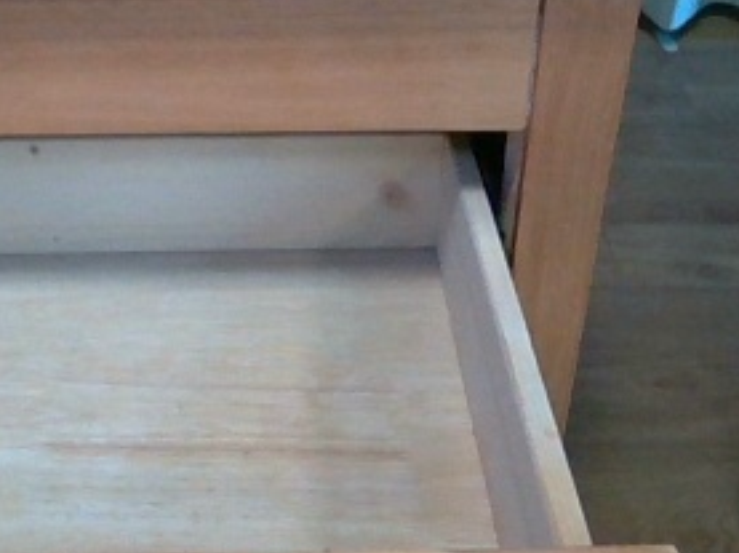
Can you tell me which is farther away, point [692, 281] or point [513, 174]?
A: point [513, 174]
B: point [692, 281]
B: point [692, 281]
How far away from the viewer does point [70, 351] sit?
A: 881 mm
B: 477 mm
B: 477 mm
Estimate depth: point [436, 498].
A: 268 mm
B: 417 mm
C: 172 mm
B: 417 mm
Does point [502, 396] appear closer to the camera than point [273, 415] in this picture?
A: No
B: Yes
B: Yes
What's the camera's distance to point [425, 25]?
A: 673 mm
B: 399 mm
B: 399 mm
